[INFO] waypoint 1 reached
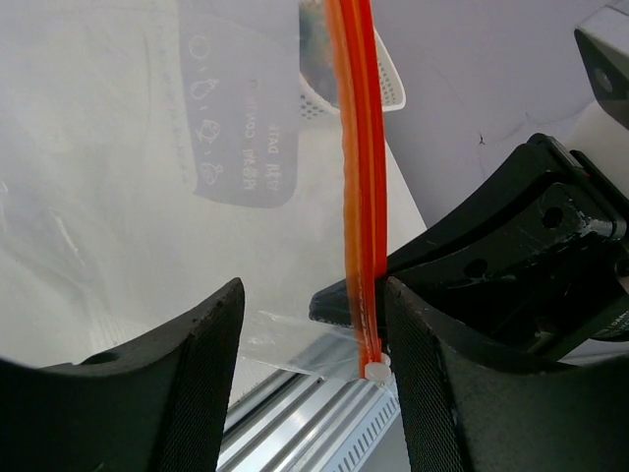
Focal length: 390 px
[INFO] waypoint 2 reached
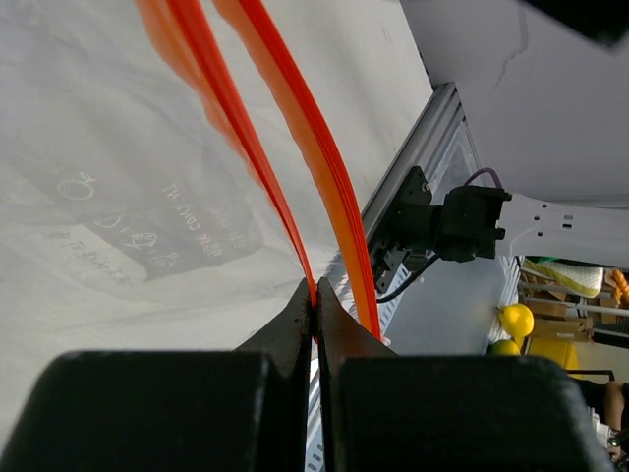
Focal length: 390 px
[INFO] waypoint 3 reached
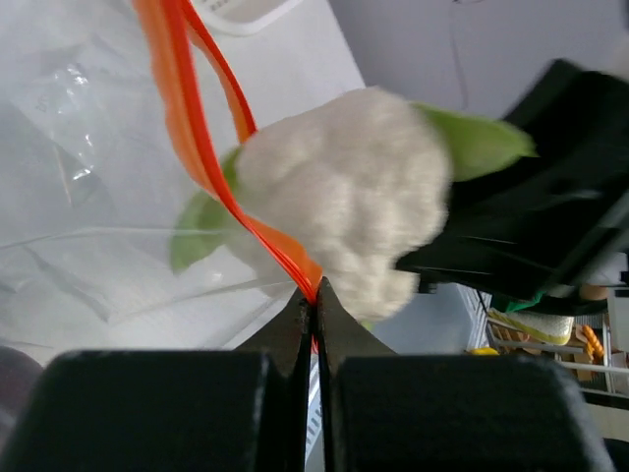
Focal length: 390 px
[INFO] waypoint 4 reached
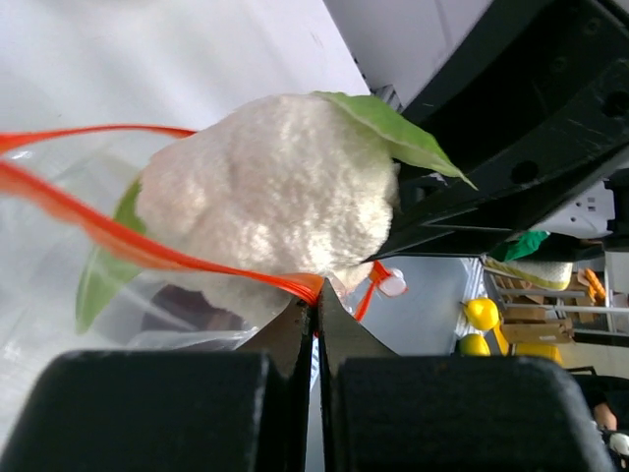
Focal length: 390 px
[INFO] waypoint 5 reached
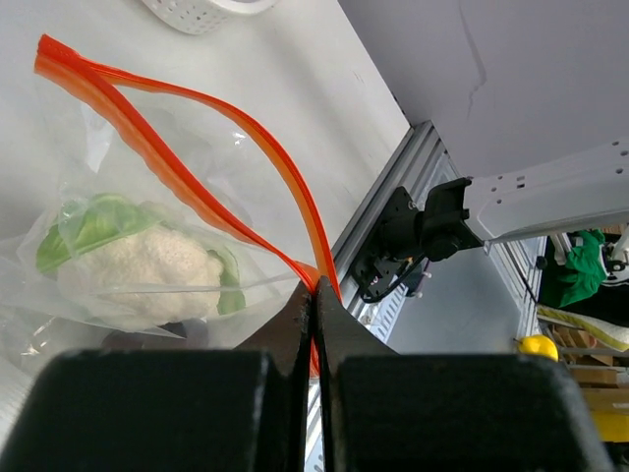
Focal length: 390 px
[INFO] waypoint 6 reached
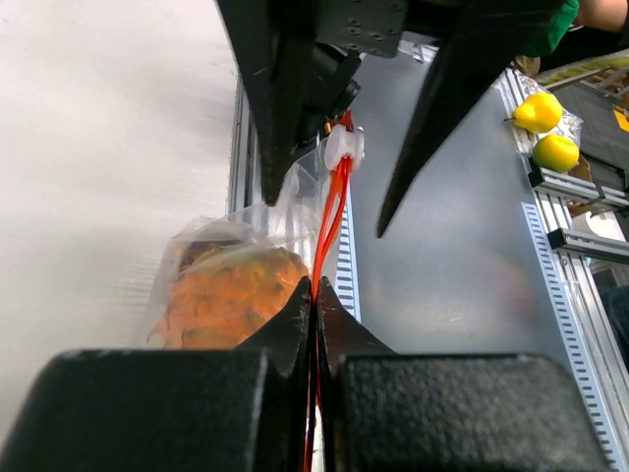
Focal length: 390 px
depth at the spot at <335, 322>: 99 mm
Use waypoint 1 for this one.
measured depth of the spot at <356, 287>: 174 mm
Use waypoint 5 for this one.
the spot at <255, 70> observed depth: 461 mm
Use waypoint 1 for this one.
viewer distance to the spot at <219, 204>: 440 mm
